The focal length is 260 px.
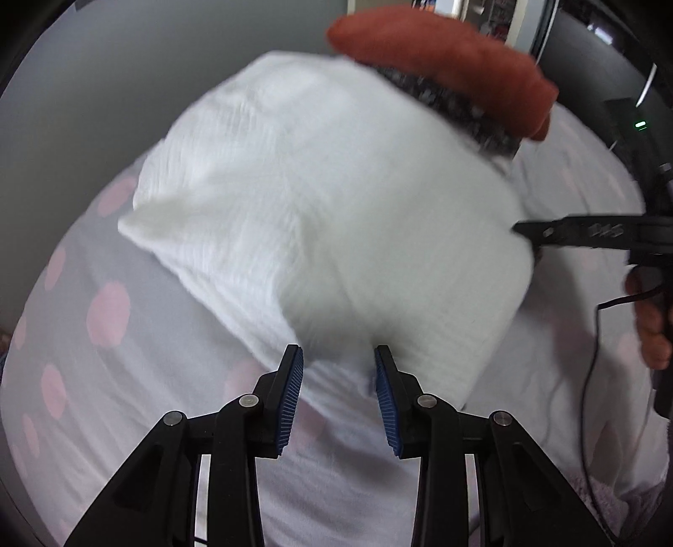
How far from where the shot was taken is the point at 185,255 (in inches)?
5.31

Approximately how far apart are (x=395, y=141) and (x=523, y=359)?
0.610 feet

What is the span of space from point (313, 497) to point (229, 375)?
0.314 feet

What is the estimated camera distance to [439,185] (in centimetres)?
14.6

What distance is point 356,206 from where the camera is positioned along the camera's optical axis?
0.14 metres

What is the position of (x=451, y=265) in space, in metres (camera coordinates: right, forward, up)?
(0.062, 0.131, 0.011)

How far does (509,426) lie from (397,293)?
0.08 m

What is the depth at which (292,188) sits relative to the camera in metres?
0.14

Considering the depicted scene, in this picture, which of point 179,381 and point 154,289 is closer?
point 179,381

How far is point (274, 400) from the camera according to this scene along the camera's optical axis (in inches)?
3.10

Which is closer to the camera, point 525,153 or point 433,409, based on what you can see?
point 433,409

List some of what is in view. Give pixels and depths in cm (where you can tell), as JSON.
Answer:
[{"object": "folded white crinkled cloth", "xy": [328, 219], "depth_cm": 13.3}, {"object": "pale bedsheet", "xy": [105, 379]}]

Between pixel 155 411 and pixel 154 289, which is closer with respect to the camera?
pixel 155 411

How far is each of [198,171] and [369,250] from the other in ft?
0.46

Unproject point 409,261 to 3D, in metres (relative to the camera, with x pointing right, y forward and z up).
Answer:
(0.038, 0.130, 0.012)

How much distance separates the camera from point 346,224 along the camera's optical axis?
5.24 inches

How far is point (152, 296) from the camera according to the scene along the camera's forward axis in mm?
171

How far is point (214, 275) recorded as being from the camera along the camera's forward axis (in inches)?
5.21
